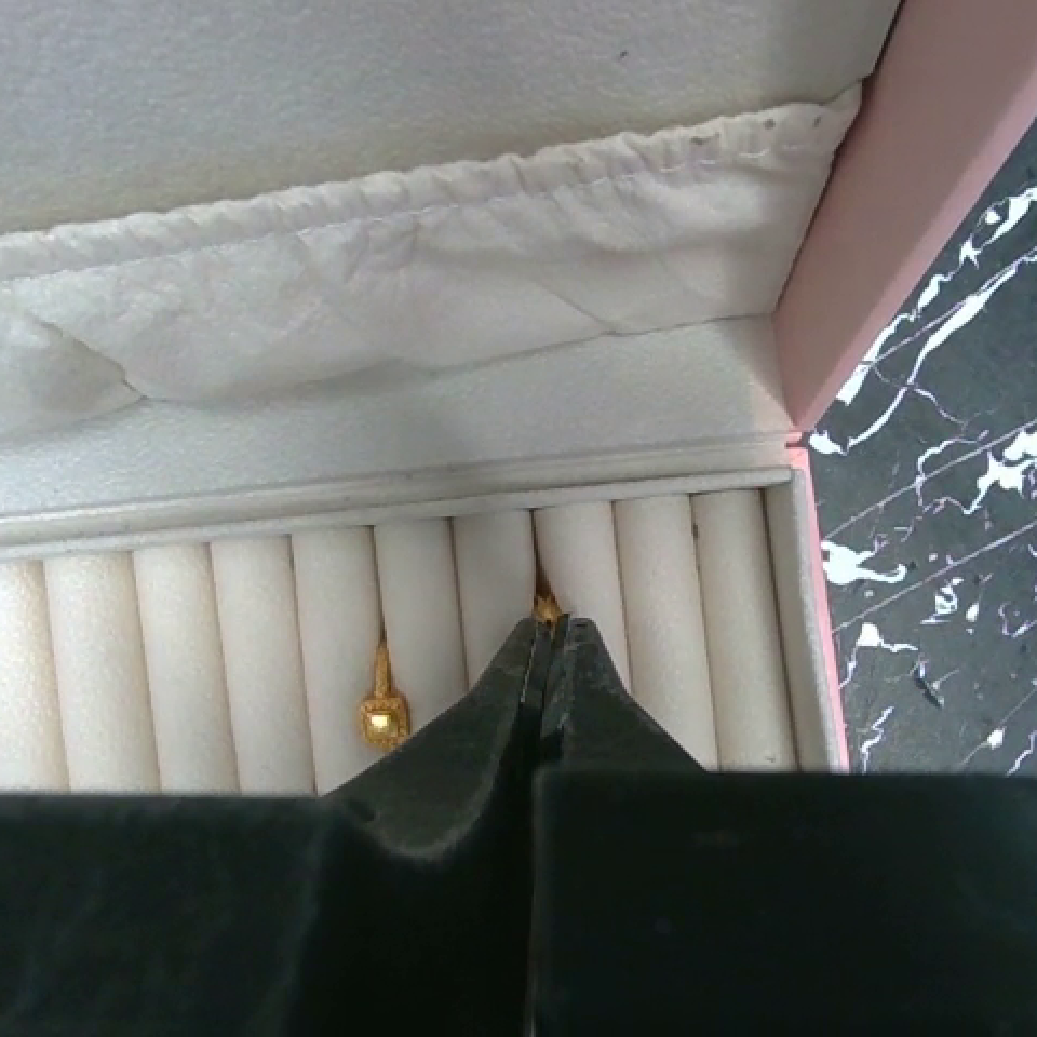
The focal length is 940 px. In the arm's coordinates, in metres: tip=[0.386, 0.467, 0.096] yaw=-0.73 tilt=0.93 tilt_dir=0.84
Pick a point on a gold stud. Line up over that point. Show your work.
Gold stud: pixel (385, 707)
Where the gripper would land: (562, 621)
Offset right in the picture ≈ -0.028 m
Offset up in the picture ≈ -0.011 m
Picture right, in the arm's axes = (cos(yaw), sin(yaw)) = (cos(-0.73), sin(-0.73)) = (0.745, -0.667)
Picture up, in the arm's axes = (-sin(yaw), cos(yaw)) = (0.667, 0.745)
Move = offset right × picture right + offset up × picture up = -0.028 × (0.745, -0.667) + (-0.011) × (0.667, 0.745) = (-0.028, 0.010) m
New position = tip + move = (0.386, 0.467) + (-0.028, 0.010) = (0.358, 0.477) m
Length of the move = √((-0.028)² + 0.010²) = 0.030 m
Lined up before moving (within 0.02 m)? 0.030 ≥ 0.02, so no
